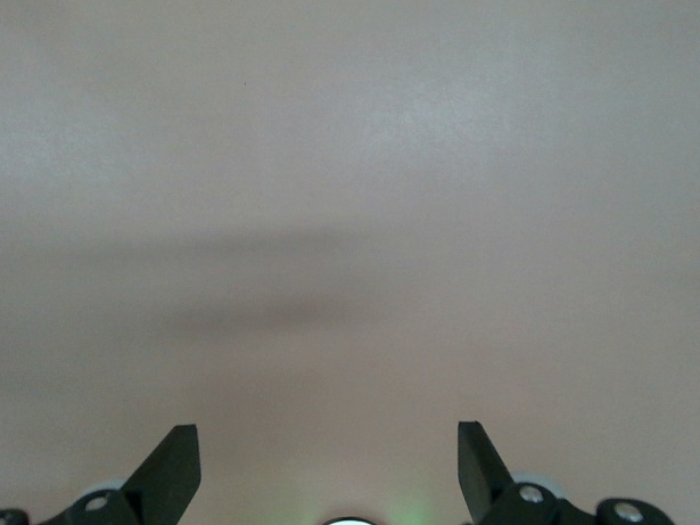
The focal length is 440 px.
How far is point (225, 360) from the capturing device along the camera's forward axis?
2.138ft

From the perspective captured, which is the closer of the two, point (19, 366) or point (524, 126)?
point (524, 126)

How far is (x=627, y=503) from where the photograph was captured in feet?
0.310

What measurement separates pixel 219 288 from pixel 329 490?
1.203 ft

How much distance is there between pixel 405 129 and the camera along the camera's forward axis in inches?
22.70

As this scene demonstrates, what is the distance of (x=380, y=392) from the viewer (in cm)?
65.7

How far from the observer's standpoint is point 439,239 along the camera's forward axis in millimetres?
606

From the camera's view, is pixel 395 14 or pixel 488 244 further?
pixel 488 244

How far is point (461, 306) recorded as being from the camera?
626 millimetres

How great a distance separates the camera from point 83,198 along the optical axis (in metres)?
0.608

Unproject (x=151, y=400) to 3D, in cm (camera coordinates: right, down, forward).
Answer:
(-30.0, 20.9, 66.7)

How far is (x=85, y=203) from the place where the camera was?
0.610m

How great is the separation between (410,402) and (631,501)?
1.922 feet

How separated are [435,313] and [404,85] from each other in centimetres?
31.1

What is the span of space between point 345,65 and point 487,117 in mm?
195

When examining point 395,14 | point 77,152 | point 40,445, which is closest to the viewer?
point 395,14

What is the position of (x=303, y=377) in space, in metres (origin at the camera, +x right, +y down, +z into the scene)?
(-0.069, 0.171, 0.655)

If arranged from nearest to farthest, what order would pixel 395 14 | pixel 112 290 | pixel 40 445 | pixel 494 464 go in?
pixel 494 464 → pixel 395 14 → pixel 112 290 → pixel 40 445

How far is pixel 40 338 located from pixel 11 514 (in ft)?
2.204

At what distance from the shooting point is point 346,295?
62.7 centimetres

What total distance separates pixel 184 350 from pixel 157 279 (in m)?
0.111

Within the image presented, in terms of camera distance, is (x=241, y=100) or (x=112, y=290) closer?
(x=241, y=100)

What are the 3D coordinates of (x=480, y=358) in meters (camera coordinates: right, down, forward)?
(0.192, 0.141, 0.641)
